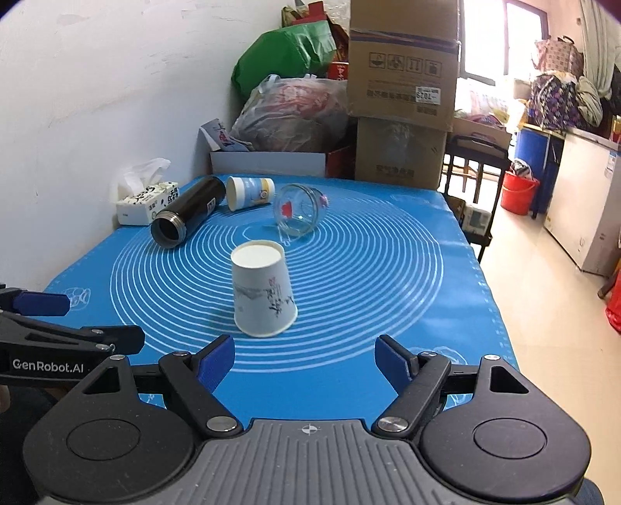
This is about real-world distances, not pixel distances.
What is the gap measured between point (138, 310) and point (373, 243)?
357mm

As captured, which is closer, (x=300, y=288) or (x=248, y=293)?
(x=248, y=293)

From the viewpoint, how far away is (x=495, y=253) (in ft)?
4.48

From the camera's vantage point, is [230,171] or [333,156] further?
[230,171]

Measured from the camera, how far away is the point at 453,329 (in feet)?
0.97

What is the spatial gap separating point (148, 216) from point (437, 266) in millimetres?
535

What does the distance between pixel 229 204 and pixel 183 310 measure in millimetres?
304

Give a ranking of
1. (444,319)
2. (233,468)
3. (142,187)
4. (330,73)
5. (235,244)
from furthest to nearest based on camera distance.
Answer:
(330,73) → (142,187) → (235,244) → (444,319) → (233,468)

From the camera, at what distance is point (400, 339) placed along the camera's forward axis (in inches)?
11.27

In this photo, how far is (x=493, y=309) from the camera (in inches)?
12.60

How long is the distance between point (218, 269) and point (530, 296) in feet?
4.35

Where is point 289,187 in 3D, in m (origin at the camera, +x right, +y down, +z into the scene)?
(-0.034, -0.134, 0.448)

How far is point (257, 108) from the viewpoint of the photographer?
0.79m

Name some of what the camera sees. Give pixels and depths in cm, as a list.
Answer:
- cup (262, 289): 26.5 cm

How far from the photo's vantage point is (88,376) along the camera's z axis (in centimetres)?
6.8

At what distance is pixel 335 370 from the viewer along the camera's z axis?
0.26 m

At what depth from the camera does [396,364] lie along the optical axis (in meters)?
0.11

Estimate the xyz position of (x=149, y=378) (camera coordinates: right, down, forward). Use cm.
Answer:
(-5.4, 3.5, 8.1)
